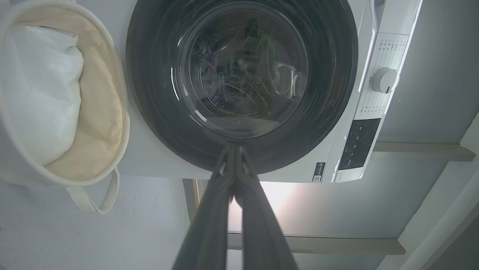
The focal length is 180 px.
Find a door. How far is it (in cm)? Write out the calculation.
Position in the image: (150, 94)
Endpoints: (131, 87), (351, 87)
Span in the image = 351 - 131 = 220 px
Real span: about 49.6 cm
Distance = focal length * real span / span in the image = 180 * 49.6 / 220 = 40.6 cm
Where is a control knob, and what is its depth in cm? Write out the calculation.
Position in the image: (386, 79)
Endpoints: (379, 92), (386, 67)
Span in the image = sqrt((386 - 379)^2 + (92 - 67)^2) = 26 px
Real span: about 5.9 cm
Distance = focal length * real span / span in the image = 180 * 5.9 / 26 = 40.8 cm
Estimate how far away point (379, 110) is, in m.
0.468
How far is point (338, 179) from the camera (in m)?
0.544
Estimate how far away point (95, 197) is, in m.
0.601
